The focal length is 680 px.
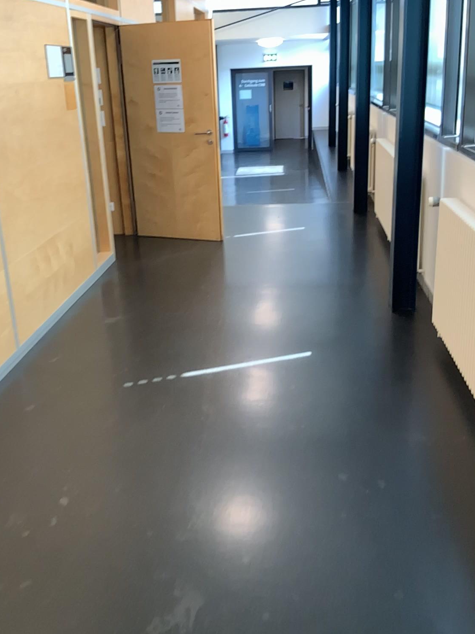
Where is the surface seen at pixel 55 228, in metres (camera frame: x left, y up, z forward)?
(1.25, 0.61, 4.66)

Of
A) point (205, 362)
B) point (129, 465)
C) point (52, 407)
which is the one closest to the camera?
point (129, 465)

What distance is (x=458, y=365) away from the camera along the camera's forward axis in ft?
11.2

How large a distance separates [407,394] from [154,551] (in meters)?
1.57

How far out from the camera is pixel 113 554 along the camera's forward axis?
7.91ft

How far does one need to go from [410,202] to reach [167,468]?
2.61 metres

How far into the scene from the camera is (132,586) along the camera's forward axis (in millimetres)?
2261

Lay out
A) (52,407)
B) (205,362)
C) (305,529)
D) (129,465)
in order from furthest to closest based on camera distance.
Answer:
1. (205,362)
2. (52,407)
3. (129,465)
4. (305,529)

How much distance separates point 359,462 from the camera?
2888 mm

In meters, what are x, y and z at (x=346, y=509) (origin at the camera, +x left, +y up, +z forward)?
(-0.41, -0.72, 2.59)

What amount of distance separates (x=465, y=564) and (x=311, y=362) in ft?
5.47

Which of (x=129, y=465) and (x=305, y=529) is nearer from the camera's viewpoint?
(x=305, y=529)

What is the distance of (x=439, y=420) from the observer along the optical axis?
317 centimetres

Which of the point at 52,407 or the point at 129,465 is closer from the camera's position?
the point at 129,465

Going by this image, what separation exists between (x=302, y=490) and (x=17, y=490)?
1139 millimetres

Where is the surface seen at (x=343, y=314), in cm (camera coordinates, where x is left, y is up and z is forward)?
(-69, 2, 447)

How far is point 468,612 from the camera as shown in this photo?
211 cm

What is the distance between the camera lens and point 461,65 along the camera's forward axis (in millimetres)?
4182

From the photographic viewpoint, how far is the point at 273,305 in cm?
471

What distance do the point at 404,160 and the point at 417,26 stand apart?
781 millimetres

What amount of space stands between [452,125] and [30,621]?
12.1 ft

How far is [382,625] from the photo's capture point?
2077 millimetres
